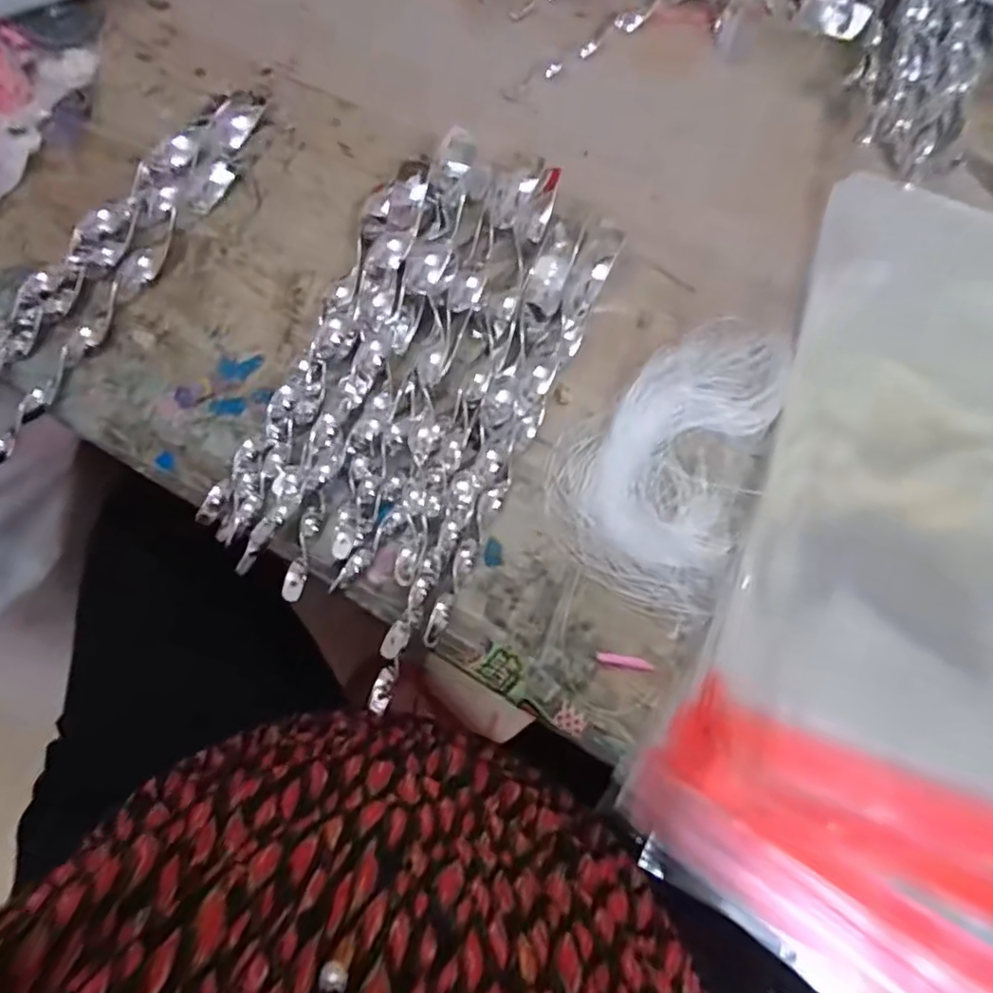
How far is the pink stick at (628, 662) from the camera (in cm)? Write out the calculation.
Opposite edges: (595, 658), (654, 667)
True size ≈ 3.3 cm
Size in the image = sqrt((654 - 595)^2 + (667 - 658)^2) = 60 px
Focal length ≈ 620 px
Distance from the camera = focal length * true size / size in the image = 620 * 3.3 / 60 = 34.1 cm
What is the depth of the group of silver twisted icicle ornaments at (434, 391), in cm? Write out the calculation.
Opposite edges: (535, 171), (296, 597)
True size ≈ 30.1 cm
Size in the image = sqrt((535 - 296)^2 + (597 - 171)^2) = 488 px
Distance from the camera = focal length * true size / size in the image = 620 * 30.1 / 488 = 38.2 cm
